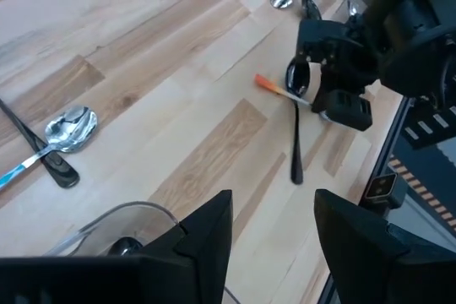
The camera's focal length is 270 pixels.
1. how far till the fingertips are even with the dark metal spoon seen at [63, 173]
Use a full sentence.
The approach-axis offset between the TCP and the dark metal spoon seen at [63, 173] is 147 mm.
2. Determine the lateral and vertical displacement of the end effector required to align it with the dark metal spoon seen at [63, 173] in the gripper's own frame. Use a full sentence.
To line the gripper up with the dark metal spoon seen at [63, 173] in its own frame, it should move 193 mm to the left and 53 mm down.
